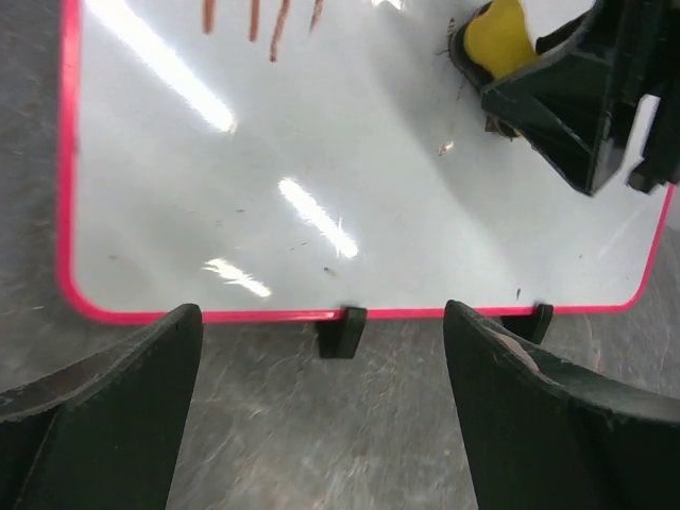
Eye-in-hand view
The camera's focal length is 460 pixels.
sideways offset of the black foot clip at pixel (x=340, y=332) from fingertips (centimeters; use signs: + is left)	-1
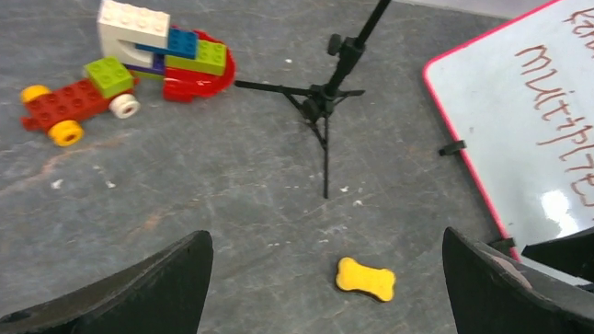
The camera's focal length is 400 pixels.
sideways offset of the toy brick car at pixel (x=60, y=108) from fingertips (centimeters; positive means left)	+27
